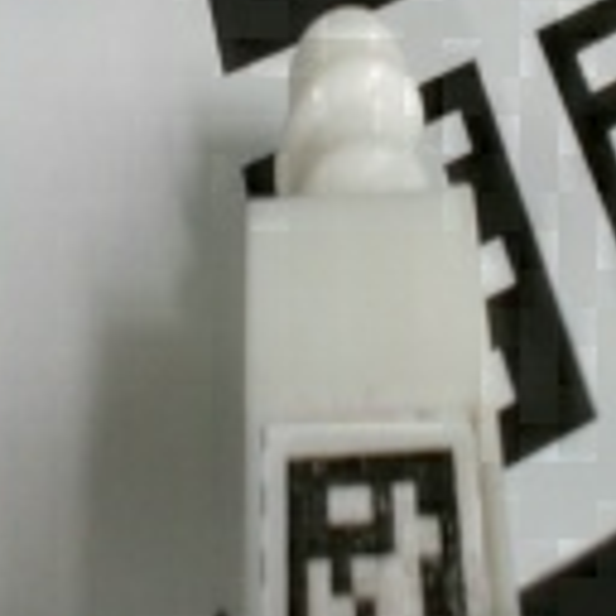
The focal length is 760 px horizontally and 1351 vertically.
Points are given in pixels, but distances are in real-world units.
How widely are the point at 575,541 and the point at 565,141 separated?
0.046m

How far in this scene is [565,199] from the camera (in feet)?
0.453

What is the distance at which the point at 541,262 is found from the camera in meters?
0.134

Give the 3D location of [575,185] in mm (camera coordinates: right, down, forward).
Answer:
(49, -13, 139)

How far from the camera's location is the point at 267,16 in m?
0.156

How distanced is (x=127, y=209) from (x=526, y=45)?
80 millimetres

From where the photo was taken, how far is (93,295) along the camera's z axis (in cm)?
13.5

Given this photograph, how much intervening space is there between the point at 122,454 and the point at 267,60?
0.054 metres

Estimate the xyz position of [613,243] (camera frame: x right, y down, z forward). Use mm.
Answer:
(55, -7, 135)

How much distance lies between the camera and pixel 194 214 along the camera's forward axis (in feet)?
0.460

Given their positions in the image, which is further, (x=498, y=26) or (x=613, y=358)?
(x=498, y=26)

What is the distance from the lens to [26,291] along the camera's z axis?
0.136 meters

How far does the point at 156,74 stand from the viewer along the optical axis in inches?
5.99

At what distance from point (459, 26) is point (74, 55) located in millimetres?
78

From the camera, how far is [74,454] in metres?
0.125

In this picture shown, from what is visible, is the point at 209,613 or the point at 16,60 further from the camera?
the point at 16,60

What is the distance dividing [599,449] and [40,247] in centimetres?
9.9

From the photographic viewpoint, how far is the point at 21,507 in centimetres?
12.3

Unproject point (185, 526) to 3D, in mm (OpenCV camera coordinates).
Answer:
(-19, 19, 121)

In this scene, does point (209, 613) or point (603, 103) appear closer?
point (209, 613)

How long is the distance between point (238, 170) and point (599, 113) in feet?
0.228
